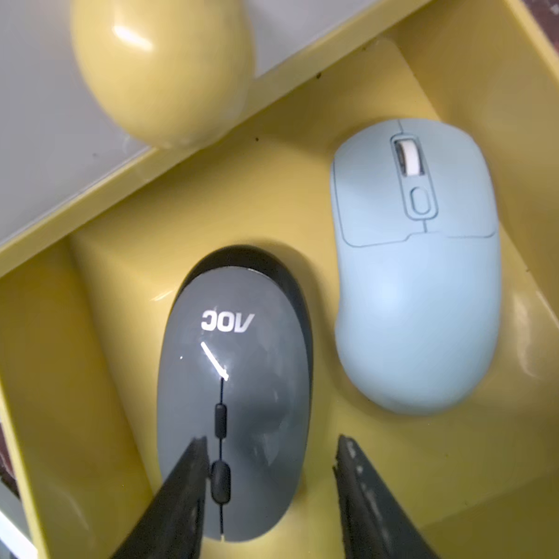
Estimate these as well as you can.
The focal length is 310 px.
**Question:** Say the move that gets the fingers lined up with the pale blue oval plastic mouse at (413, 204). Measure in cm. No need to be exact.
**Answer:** Right by 5 cm / up by 6 cm.

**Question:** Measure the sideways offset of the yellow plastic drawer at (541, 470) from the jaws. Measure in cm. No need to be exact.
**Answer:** Right by 11 cm.

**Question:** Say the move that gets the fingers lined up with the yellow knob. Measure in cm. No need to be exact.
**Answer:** Left by 2 cm / up by 9 cm.

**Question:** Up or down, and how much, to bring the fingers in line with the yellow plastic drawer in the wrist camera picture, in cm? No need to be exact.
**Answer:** Down by 3 cm.

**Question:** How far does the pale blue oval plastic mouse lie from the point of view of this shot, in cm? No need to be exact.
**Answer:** Roughly 11 cm.

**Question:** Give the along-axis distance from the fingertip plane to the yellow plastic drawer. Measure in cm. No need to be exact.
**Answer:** Roughly 2 cm.

